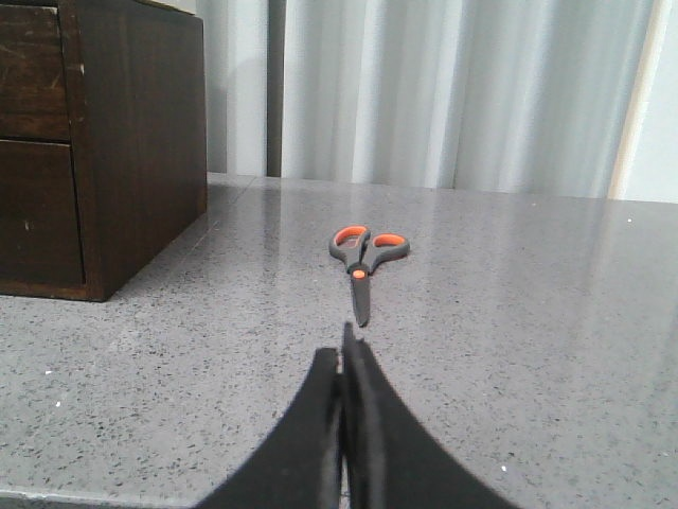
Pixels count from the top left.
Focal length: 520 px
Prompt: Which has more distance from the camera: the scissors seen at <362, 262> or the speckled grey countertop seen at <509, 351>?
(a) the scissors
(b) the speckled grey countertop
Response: (a) the scissors

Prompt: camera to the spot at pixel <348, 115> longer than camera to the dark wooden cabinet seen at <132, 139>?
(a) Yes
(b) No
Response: (a) Yes

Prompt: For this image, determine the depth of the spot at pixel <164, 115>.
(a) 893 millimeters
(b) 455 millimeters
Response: (b) 455 millimeters

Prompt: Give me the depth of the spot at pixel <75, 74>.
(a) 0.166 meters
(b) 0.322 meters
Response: (b) 0.322 meters

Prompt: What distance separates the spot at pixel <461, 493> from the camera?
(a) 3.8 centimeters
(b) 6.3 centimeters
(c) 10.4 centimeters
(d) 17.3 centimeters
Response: (b) 6.3 centimeters

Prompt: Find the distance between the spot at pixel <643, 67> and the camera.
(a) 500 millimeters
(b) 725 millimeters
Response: (b) 725 millimeters

